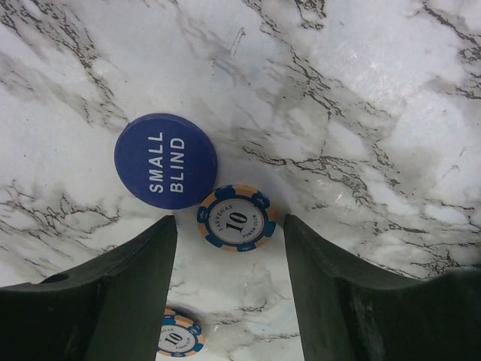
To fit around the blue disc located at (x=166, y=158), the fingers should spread 4.8 centimetres.
